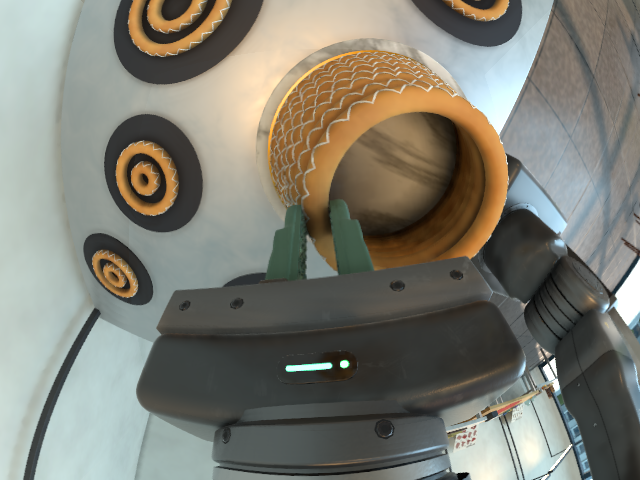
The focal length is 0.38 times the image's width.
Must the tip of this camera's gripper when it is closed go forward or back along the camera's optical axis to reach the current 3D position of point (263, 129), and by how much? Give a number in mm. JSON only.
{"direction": "forward", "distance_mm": 64}

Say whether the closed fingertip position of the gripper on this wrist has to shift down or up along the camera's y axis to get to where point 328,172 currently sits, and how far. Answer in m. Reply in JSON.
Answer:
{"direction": "up", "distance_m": 0.022}

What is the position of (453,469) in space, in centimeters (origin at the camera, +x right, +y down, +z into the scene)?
(139.6, 240.0, 145.1)

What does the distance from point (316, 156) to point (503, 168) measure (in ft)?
0.428

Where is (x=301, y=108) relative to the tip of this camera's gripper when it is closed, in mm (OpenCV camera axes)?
(-13, -86, 8)

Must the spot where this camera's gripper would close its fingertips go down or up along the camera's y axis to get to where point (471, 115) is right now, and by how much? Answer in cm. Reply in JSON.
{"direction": "up", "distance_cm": 5.8}

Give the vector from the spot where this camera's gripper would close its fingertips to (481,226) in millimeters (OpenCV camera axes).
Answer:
(128, 6, -1)

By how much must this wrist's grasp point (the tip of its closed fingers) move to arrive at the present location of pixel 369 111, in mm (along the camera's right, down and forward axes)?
(28, -52, -47)

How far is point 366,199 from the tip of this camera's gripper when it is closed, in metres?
0.130

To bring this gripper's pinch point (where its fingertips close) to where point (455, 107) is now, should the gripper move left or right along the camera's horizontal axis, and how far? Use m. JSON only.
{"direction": "right", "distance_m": 0.080}

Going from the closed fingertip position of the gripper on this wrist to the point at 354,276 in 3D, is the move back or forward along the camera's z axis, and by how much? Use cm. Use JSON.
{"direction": "back", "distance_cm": 8.6}

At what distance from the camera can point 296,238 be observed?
0.124m

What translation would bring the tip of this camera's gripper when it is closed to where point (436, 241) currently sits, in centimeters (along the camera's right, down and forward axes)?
(11.3, 1.8, 5.3)

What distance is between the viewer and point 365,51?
0.605 feet

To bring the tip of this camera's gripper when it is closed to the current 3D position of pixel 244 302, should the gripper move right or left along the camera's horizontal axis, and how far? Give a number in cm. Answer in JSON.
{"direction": "left", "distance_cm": 2.2}

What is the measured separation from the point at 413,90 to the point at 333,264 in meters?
0.125

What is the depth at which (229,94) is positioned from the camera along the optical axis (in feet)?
0.786

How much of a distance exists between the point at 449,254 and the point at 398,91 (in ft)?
0.440

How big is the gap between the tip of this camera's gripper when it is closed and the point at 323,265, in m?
0.232

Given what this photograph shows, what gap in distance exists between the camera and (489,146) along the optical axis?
124mm
